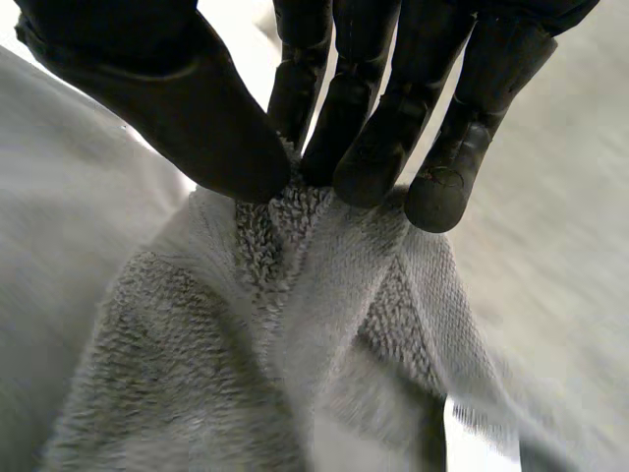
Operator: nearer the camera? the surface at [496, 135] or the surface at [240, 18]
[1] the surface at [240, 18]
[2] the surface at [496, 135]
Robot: [2] the surface at [496, 135]
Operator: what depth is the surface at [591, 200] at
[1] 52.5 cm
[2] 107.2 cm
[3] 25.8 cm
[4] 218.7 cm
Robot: [1] 52.5 cm
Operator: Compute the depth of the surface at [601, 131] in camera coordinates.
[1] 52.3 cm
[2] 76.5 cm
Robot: [1] 52.3 cm
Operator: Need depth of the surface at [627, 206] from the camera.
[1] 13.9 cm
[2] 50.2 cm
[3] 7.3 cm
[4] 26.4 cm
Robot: [2] 50.2 cm
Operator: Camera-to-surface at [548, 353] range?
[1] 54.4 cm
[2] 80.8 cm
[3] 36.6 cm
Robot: [1] 54.4 cm
